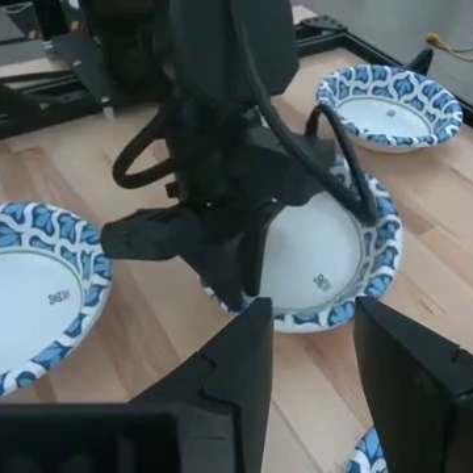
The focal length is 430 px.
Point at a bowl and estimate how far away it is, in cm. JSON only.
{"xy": [400, 112], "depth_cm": 59.6}
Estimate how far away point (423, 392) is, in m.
0.067
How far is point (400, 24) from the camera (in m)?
3.025
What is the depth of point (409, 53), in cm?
271.0
